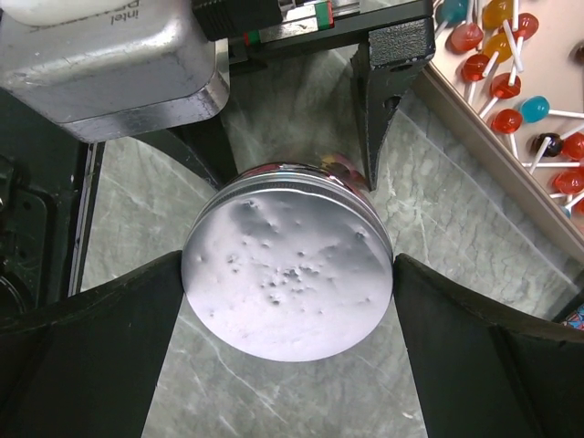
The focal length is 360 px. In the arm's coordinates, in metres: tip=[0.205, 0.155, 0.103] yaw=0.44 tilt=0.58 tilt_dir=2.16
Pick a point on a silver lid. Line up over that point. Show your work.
Silver lid: at (287, 283)
Where the gripper would land: (286, 261)
Gap right in the picture ~ 0.003 m
Gap up in the picture ~ -0.003 m
Picture right, in the arm's axes = (cos(yaw), sin(yaw)) = (cos(0.44), sin(0.44)) = (0.905, 0.426)
Picture up, in the arm's axes = (-sin(yaw), cos(yaw)) = (-0.426, 0.905)
Move = gap right * picture right + gap up * picture up = 0.003 * (0.905, 0.426) + (-0.003) * (-0.426, 0.905) = (0.004, -0.001) m
Goal = tip + move = (0.205, 0.155) + (0.004, -0.001) = (0.209, 0.154) m
Length of the move = sqrt(0.004**2 + (-0.001)**2) = 0.004 m
Lined up before the move (within 0.02 m)? 0.004 < 0.02, so yes
